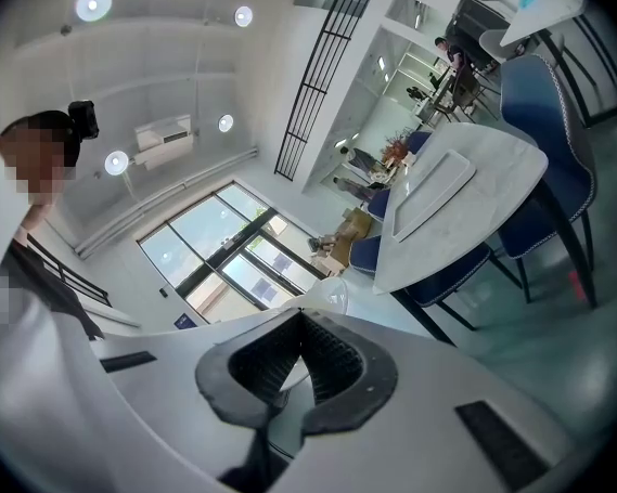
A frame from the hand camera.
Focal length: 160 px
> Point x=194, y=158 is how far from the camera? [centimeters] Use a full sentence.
The distance between the lens and point x=194, y=158 is 370.0 cm.
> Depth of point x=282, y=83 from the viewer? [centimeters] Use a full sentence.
The depth of point x=282, y=83 is 302.2 cm.
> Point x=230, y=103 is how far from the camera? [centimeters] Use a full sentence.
The range from the camera to point x=230, y=103 is 329.4 cm.
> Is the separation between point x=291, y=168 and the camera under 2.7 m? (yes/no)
No
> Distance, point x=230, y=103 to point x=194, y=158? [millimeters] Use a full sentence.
A straight line from point x=230, y=103 to point x=194, y=158 would be 1911 mm long.
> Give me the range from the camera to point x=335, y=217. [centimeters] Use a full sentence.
Point x=335, y=217 lies at roughly 518.4 cm from the camera.
